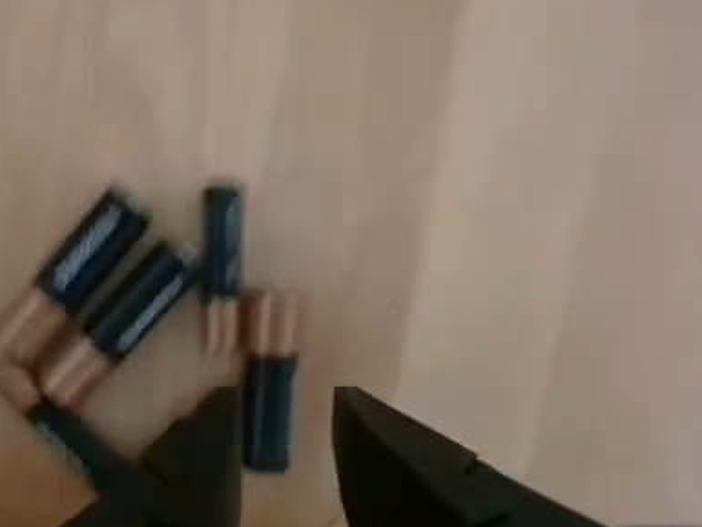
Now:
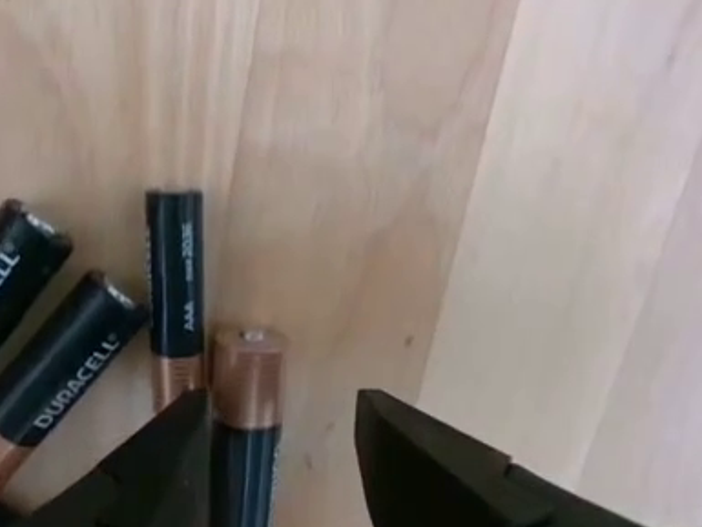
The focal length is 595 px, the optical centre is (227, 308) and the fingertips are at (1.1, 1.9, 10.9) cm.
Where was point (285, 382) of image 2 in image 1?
[304, 323]
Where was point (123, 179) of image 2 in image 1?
[185, 181]
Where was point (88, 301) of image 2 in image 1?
[161, 257]
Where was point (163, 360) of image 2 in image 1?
[210, 307]
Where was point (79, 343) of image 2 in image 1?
[153, 286]
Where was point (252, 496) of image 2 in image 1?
[276, 410]
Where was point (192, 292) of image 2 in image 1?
[234, 257]
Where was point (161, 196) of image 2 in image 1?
[214, 191]
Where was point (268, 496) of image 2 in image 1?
[288, 413]
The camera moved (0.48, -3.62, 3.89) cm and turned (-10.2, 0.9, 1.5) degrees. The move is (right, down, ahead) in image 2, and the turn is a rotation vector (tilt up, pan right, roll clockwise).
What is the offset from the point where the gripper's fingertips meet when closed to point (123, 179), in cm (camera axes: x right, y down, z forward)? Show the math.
Same point in image 1: (185, 181)
Lens distortion: small
With the camera's turn undone = (185, 181) rotated by (10.2, -0.9, -1.5) degrees = (168, 66)
Parallax in y = 66 - 179 = -113 px
Pixels from centre = 66 - 308 = -242 px
Depth = (focal length * move down - pixels from centre * move ahead) / parallax = (595 * (-3.62) - (-242) * 3.89) / (-113) = (-2153.9 - (-941.38)) / (-113) = -1212.52 / (-113) = 10.7 cm
Right of the camera = (x - centre x) * depth / focal length = (123 - 227) * 10.7 / 595 = -1.9 cm
Down from the camera = (y - centre y) * depth / focal length = (179 - 308) * 10.7 / 595 = -2.3 cm
From the fingertips = (right, down, depth) - fingertips = (-1.9, -2.3, 10.7) - (1.1, 1.9, 10.9) = (-3.0, -4.2, -0.2) cm
Between the fingers? no
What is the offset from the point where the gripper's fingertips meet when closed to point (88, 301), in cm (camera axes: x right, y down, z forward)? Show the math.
Same point in image 1: (161, 257)
Lens distortion: small
With the camera's turn undone = (161, 257) rotated by (10.2, -0.9, -1.5) degrees = (146, 149)
Parallax in y = 149 - 301 = -152 px
Pixels from centre = 149 - 308 = -159 px
Depth = (focal length * move down - pixels from centre * move ahead) / parallax = (595 * (-3.62) - (-159) * 3.89) / (-152) = (-2153.9 - (-618.51)) / (-152) = -1535.39 / (-152) = 10.1 cm
Right of the camera = (x - centre x) * depth / focal length = (88 - 227) * 10.1 / 595 = -2.4 cm
Down from the camera = (y - centre y) * depth / focal length = (301 - 308) * 10.1 / 595 = -0.1 cm
From the fingertips = (right, down, depth) - fingertips = (-2.4, -0.1, 10.1) - (1.1, 1.9, 10.9) = (-3.5, -2.0, -0.8) cm
Between the fingers? no
